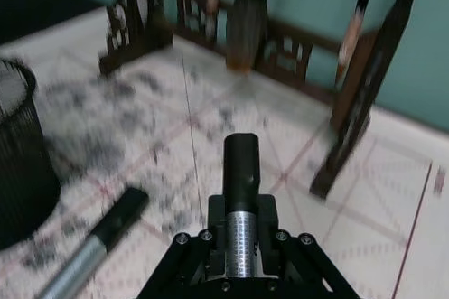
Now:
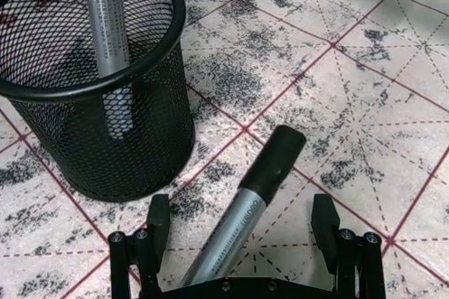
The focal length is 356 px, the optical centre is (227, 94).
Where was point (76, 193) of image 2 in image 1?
out of view
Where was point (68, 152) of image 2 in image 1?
out of view
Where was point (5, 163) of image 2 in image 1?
out of view
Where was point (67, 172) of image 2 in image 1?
out of view
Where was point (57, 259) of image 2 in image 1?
out of view
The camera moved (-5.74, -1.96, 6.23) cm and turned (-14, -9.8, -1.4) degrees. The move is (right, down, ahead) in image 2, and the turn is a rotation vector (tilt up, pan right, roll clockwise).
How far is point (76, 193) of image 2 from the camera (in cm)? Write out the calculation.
Match in image 1: out of view, so can't triangulate
Depth by eye ≈ 19.7 cm
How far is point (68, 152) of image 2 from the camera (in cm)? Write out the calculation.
Match in image 1: out of view, so can't triangulate
Depth by eye ≈ 15.7 cm
